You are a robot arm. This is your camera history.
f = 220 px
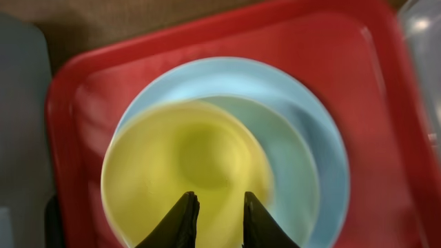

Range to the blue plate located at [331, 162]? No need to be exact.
Looks like 17 centimetres.

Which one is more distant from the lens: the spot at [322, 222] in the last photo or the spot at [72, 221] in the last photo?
The spot at [72, 221] in the last photo is farther.

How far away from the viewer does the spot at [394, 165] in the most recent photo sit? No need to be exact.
Approximately 17 centimetres.

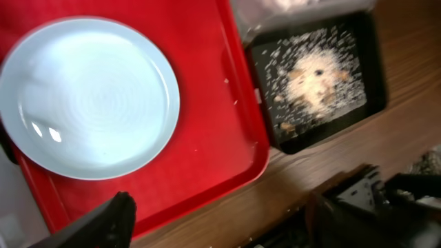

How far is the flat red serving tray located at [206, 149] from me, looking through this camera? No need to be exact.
Maybe 32 centimetres.

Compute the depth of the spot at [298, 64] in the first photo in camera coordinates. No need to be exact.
That's 18 centimetres.

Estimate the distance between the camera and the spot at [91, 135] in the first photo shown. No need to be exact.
Approximately 21 centimetres.

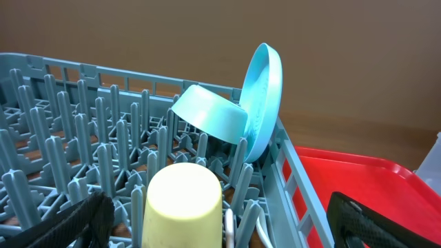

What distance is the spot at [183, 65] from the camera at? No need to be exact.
It's 57 centimetres away.

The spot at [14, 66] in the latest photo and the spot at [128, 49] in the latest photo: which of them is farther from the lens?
My answer is the spot at [128, 49] in the latest photo.

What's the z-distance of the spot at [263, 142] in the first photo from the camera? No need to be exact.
Roughly 18 centimetres.

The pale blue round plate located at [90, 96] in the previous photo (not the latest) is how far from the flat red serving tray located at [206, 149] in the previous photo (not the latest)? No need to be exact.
Estimated: 16 centimetres.

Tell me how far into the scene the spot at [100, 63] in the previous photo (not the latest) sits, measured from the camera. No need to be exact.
About 26 centimetres.

